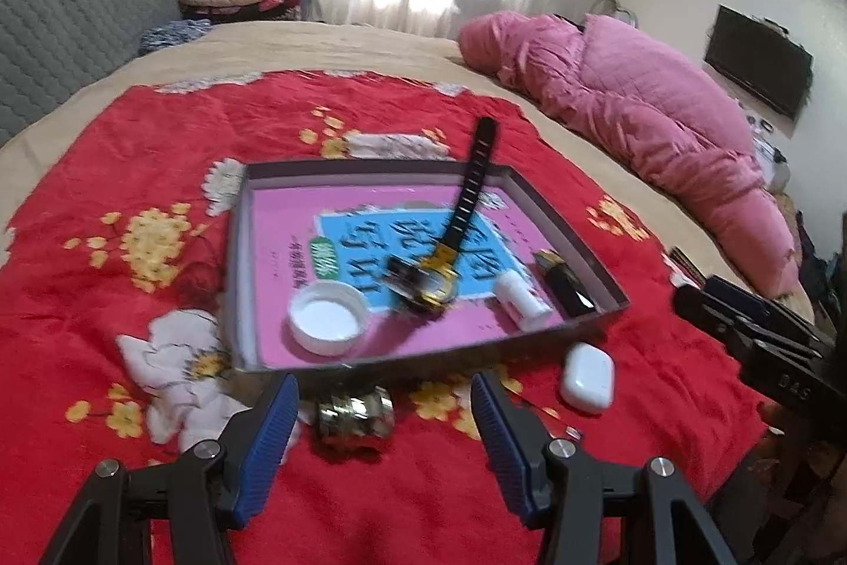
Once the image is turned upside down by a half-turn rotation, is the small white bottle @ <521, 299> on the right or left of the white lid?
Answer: Left.
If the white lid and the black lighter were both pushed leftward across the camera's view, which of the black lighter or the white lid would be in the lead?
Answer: The white lid.
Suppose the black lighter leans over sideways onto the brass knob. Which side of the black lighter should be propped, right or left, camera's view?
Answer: Left.
